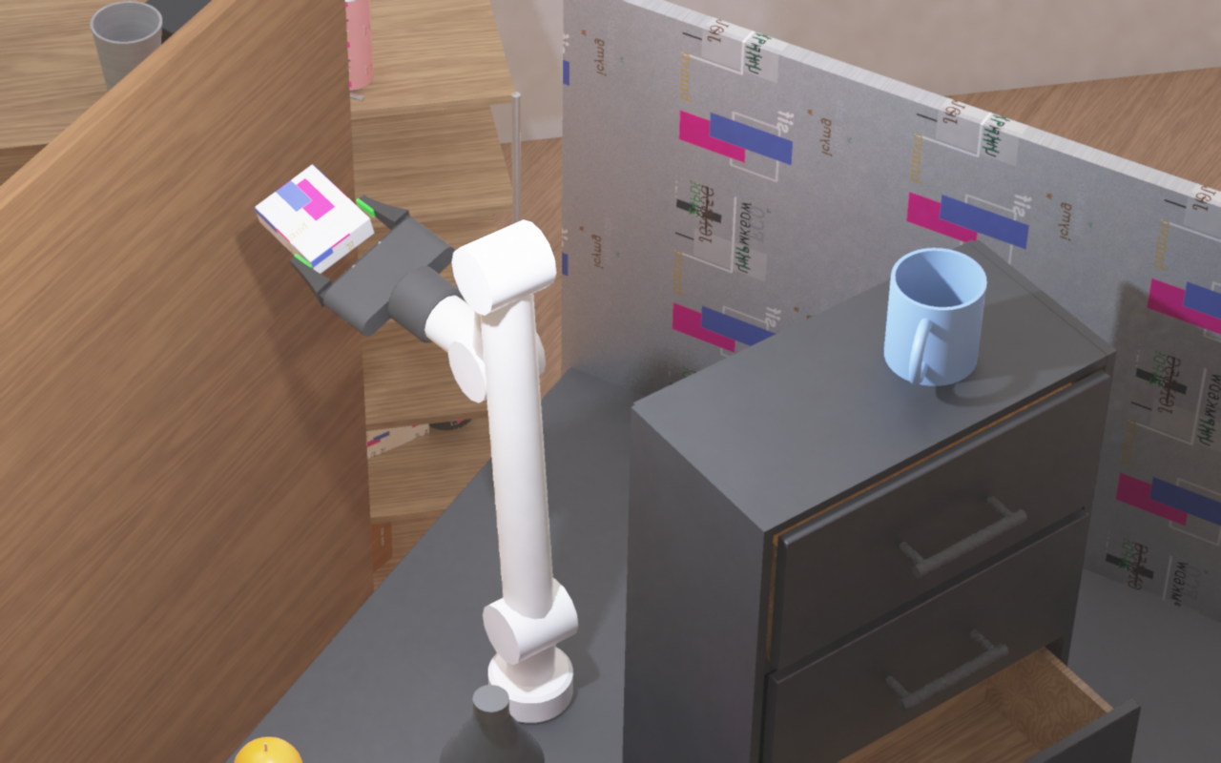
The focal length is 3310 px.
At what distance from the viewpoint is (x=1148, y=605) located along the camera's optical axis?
322.6 cm

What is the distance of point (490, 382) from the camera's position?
287.2 cm

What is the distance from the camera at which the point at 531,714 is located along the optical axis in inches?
121.58

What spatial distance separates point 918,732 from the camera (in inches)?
121.00

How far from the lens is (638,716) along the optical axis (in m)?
2.923

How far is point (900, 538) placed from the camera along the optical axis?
269.7cm

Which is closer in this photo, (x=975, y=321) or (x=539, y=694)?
(x=975, y=321)

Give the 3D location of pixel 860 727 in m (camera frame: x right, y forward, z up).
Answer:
(0.214, 2.831, -0.296)

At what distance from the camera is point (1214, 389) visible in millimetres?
3036

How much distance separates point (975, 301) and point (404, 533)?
1.889 m

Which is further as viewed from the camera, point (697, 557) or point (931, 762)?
point (931, 762)

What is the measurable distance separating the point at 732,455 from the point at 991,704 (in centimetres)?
57.3

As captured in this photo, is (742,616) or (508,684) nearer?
(742,616)

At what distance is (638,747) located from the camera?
116.10 inches

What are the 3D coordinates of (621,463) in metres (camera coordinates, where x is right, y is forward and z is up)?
(0.011, 3.364, -0.083)

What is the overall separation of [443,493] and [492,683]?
1.199 m

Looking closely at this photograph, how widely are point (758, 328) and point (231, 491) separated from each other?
611 millimetres
